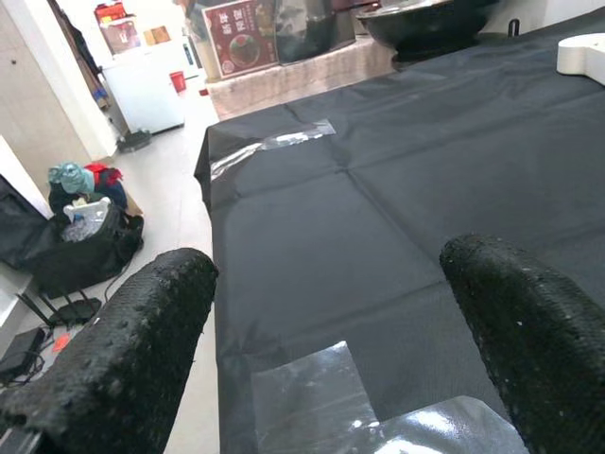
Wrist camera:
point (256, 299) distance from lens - 25.0cm
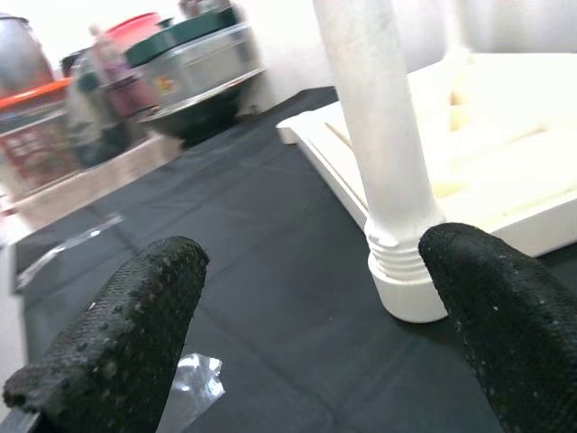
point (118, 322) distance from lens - 6.1cm
